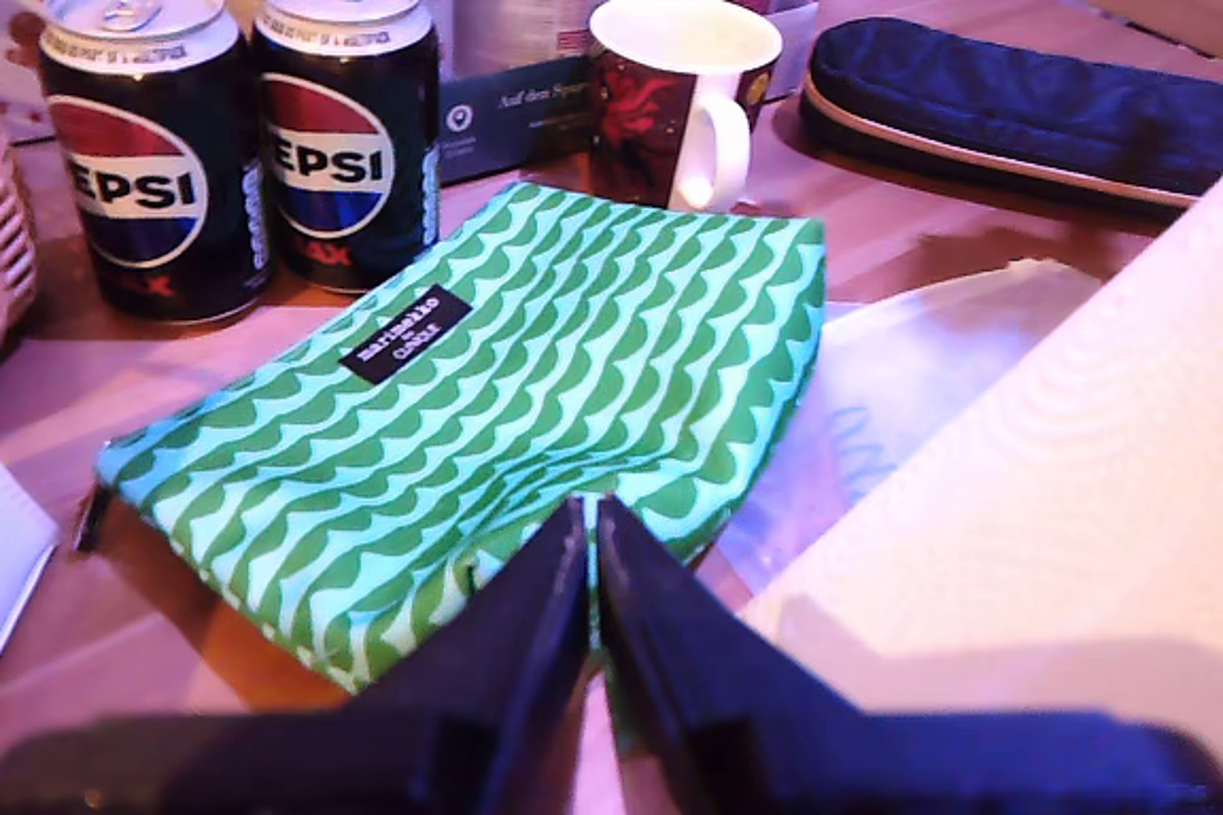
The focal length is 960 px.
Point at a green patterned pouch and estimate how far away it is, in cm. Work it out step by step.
Position in the image: (500, 410)
Endpoints: (235, 607), (822, 234)
Size in the image = sqrt((822 - 235)^2 + (607 - 234)^2) = 695 px
True size: about 22.1 cm
Depth = focal length * true size / size in the image = 960 * 22.1 / 695 = 30.5 cm
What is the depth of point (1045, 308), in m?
0.41
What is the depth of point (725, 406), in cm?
28.2
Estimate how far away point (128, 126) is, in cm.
30.0
